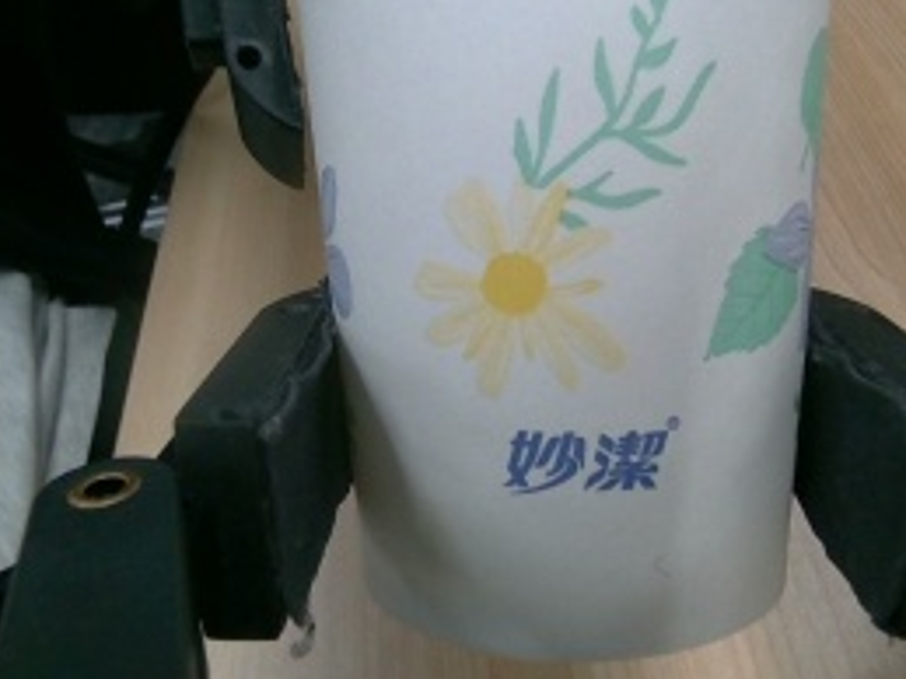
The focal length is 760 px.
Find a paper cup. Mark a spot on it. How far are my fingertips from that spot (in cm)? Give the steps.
Where the fingertips would meet: at (559, 344), depth ≈ 11.2 cm
Paper cup: at (564, 29), depth ≈ 6.6 cm
Forward = object depth - fingertip depth = 6.6 - 11.2 = -4.6 cm
Right of the fingertips ≈ -0.3 cm
Down from the fingertips ≈ -3.0 cm
Total distance = √(forward² + right² + down²) = √((-4.6)² + (-0.3)² + (-3.0)²) = 5.5 cm
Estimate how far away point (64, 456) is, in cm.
25.8
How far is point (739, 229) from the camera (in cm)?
7.2
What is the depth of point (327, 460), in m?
0.08
